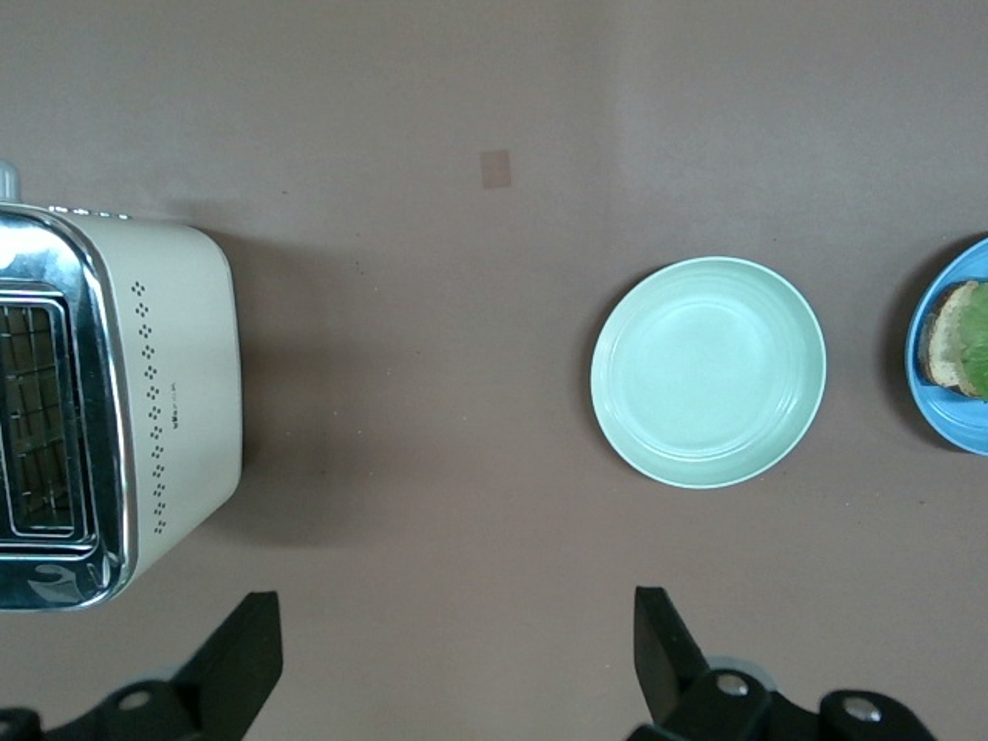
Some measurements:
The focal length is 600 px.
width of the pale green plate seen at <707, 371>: 197 mm
